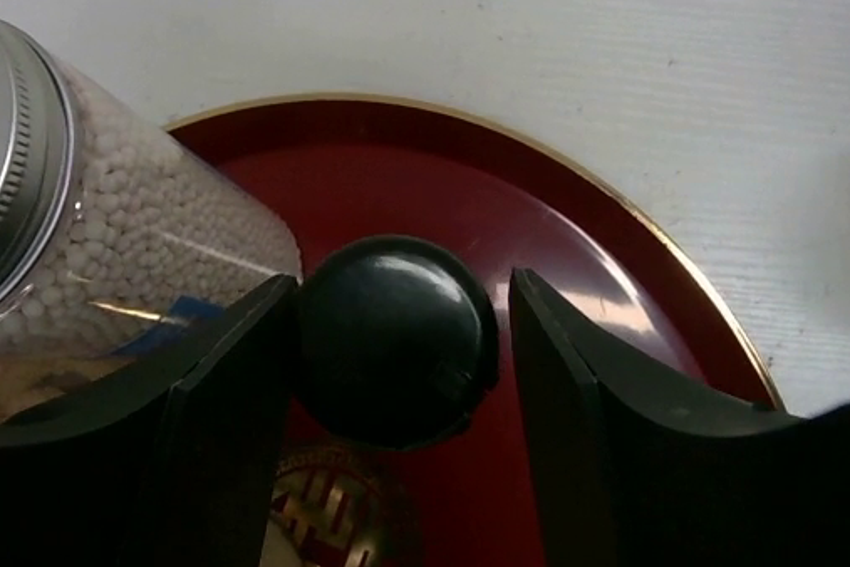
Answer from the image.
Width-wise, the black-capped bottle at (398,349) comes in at 0.038 metres.
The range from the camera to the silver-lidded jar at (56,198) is 0.102 metres.
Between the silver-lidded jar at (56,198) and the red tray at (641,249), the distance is 0.172 metres.
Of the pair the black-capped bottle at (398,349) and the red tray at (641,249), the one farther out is the red tray.
